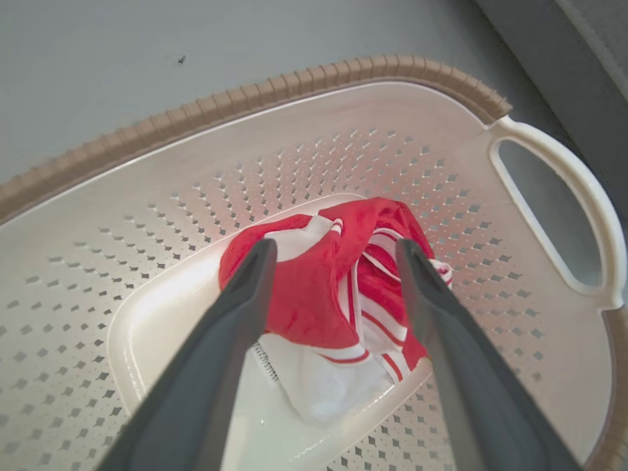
<question>For this image, determine the depth of the spot at (37, 337). (Unit: centimetres) Round it.</question>
<answer>18 centimeters.</answer>
<question>The spot at (430, 151) is how far from the camera (centimetres)? Round it.</question>
<answer>19 centimeters.</answer>
<question>which is deeper the spot at (40, 384) or the spot at (17, 39)</question>
<answer>The spot at (17, 39).</answer>
<question>Where along the depth axis is the spot at (393, 152), counting from the camera (centimetres)? Round it.</question>
<answer>21 centimeters.</answer>
<question>Is the spot at (67, 419) more distant from the camera than 40 centimeters? Write 1 for yes and 0 for no.</question>
<answer>0</answer>
<question>What is the true 3D distance from the spot at (37, 337) to the spot at (17, 39) (centimetres)? Round it.</question>
<answer>29 centimeters.</answer>
<question>Depth of the spot at (48, 412) from the viewer (centimetres)? Round it.</question>
<answer>18 centimeters.</answer>
<question>How distant is the spot at (67, 419) from the spot at (430, 151) (centimetres)? Round it.</question>
<answer>26 centimeters.</answer>
